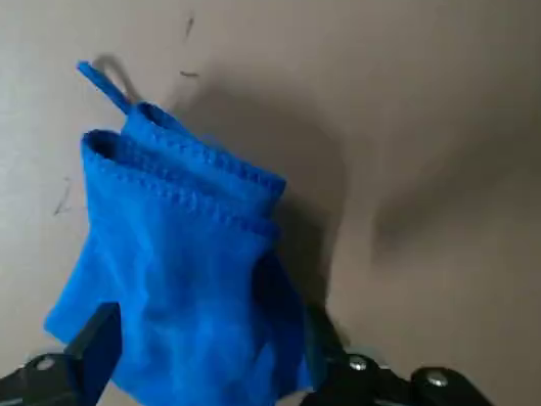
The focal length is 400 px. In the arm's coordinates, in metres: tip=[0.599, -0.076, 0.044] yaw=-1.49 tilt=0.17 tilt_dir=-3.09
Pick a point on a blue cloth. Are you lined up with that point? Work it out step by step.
Blue cloth: at (175, 267)
Spot straight below the gripper: (214, 314)
Gap right in the picture ≈ -0.013 m
Gap up in the picture ≈ 0.026 m
Picture right, in the arm's axes = (cos(yaw), sin(yaw)) = (cos(-1.49), sin(-1.49)) = (0.081, -0.997)
Picture up, in the arm's axes = (-sin(yaw), cos(yaw)) = (0.997, 0.081)
Move = gap right × picture right + gap up × picture up = -0.013 × (0.081, -0.997) + 0.026 × (0.997, 0.081) = (0.025, 0.015) m
New position = tip + move = (0.599, -0.076) + (0.025, 0.015) = (0.624, -0.061) m
Distance to move = √(0.025² + 0.015²) = 0.029 m
Lined up (within 0.02 m)? 0.029 ≥ 0.02, so no
